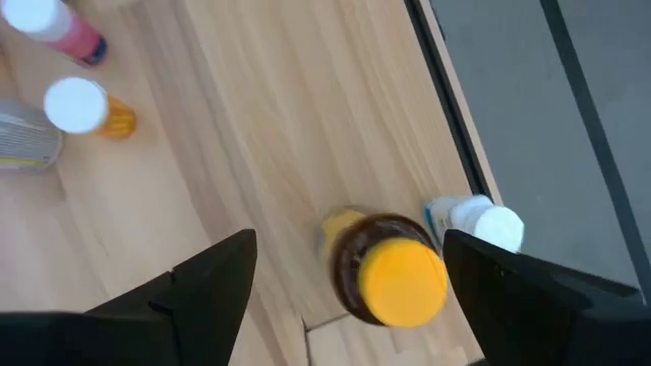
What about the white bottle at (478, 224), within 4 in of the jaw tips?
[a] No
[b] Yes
a
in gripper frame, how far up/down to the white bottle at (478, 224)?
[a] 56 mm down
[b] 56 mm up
a
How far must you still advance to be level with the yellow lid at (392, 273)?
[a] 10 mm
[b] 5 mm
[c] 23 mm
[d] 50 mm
d
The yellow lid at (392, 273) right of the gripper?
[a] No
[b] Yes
b
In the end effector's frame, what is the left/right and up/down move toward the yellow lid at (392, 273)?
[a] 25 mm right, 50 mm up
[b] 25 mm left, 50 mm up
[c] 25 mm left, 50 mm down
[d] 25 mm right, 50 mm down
d
